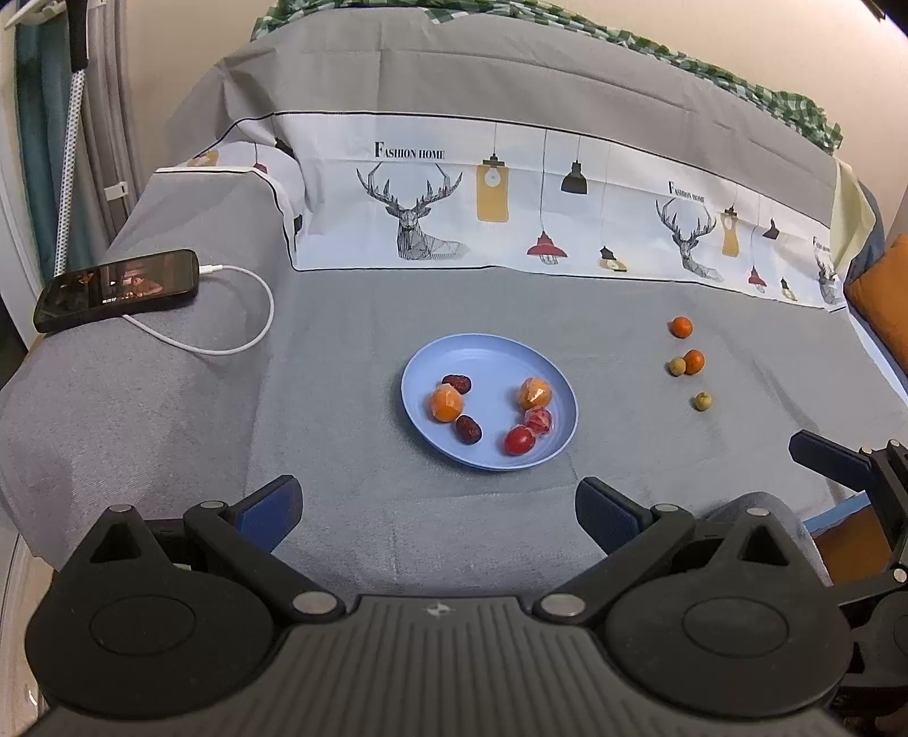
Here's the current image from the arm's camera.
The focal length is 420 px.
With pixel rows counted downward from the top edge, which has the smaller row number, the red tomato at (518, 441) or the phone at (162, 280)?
the phone
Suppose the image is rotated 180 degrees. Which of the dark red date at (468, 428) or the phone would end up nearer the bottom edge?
the phone
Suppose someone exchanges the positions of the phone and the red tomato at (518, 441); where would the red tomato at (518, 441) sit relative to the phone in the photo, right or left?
left
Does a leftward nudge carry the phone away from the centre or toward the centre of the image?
away from the centre
